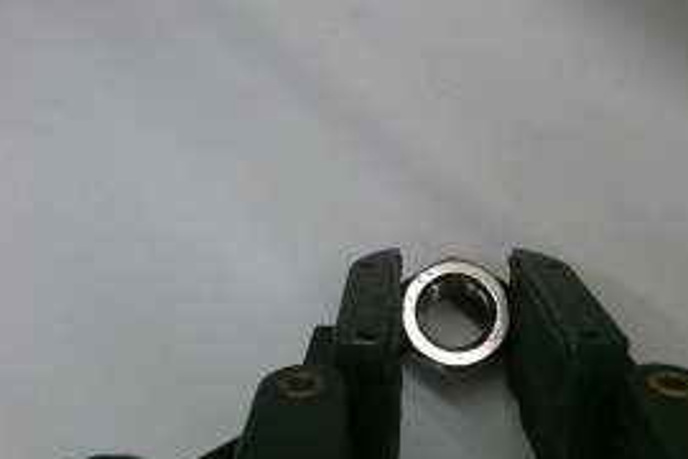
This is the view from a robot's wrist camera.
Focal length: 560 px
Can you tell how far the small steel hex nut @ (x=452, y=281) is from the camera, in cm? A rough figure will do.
About 10 cm.
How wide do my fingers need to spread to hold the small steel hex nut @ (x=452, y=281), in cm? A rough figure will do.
Something like 2 cm.
